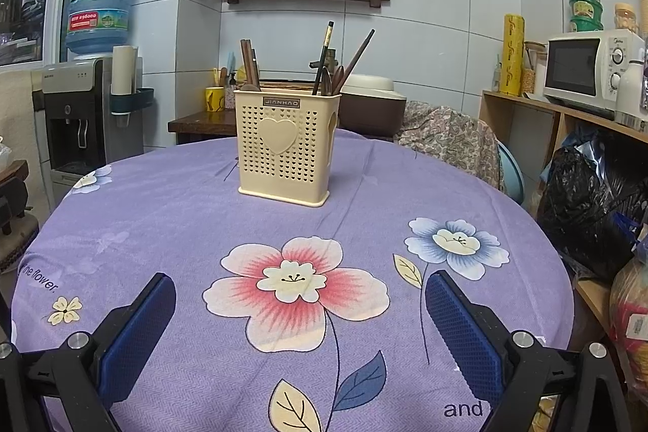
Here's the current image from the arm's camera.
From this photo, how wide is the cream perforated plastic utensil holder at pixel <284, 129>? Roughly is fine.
around 14 cm
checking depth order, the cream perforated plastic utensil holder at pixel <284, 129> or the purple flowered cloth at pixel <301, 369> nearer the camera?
the purple flowered cloth
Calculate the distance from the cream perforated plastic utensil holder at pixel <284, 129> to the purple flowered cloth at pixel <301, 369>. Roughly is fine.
around 30 cm
